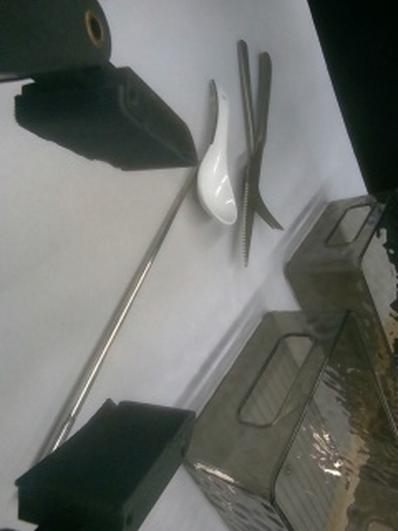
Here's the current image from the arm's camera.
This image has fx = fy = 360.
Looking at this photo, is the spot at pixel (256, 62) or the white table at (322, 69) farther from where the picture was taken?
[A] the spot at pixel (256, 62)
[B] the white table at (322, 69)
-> [B] the white table at (322, 69)
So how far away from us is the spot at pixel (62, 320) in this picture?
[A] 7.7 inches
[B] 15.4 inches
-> [A] 7.7 inches
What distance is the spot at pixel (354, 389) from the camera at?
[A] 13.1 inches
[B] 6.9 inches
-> [A] 13.1 inches
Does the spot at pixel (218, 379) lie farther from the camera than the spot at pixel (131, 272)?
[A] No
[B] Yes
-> [B] Yes
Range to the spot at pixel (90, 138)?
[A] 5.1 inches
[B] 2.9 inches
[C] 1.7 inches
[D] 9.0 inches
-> [B] 2.9 inches
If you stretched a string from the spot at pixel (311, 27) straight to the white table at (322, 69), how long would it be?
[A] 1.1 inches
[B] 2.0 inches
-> [B] 2.0 inches
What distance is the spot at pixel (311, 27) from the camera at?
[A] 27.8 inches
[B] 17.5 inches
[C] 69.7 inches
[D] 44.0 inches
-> [B] 17.5 inches
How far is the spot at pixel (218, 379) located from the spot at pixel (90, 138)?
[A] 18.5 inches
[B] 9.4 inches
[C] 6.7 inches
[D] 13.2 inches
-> [B] 9.4 inches
